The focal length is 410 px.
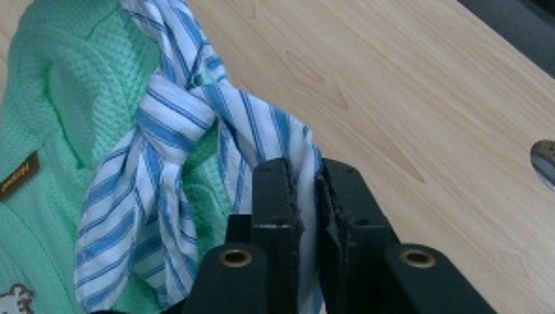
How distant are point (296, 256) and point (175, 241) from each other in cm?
3.3

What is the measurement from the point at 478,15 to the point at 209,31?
1.23 meters

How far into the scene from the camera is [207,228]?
10.2 cm

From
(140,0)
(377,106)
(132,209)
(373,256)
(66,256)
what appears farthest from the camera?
(377,106)

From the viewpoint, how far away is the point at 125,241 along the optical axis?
0.322 ft

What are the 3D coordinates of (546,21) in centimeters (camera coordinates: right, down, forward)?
(85.9, -43.2, 132.9)

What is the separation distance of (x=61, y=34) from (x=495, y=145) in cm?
28.1

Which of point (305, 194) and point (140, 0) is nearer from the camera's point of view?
point (305, 194)

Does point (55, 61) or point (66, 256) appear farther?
point (66, 256)

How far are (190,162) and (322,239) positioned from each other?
0.04 metres

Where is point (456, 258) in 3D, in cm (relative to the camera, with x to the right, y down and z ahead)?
(10.5, 6.0, 24.1)

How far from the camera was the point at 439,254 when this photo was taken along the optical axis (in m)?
0.07

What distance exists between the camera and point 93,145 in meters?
0.12

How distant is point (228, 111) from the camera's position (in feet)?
0.32

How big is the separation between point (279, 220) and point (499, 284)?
0.716 ft

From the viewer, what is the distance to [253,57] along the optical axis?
28.6cm

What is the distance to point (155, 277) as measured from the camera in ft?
0.38

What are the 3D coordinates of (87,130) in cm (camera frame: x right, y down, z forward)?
(-6.3, -0.9, 13.3)

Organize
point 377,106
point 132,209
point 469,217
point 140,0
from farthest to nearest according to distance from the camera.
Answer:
point 377,106 > point 469,217 > point 140,0 > point 132,209

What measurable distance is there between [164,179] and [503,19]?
145.2 cm

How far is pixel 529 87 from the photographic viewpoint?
1.105 ft

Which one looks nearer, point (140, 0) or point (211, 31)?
point (140, 0)

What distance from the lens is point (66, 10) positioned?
0.432 ft
